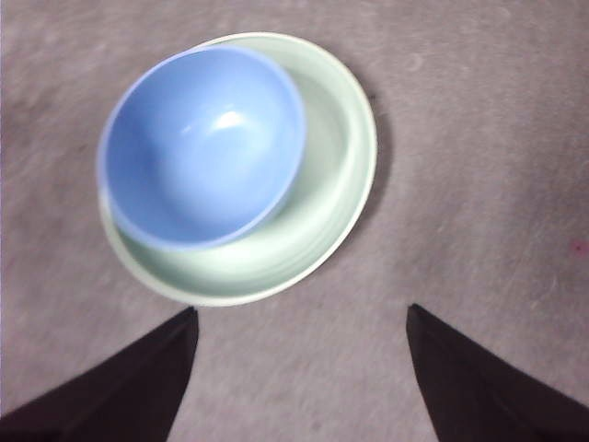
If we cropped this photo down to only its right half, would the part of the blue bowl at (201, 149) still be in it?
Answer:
no
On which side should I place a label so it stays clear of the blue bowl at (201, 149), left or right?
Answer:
right
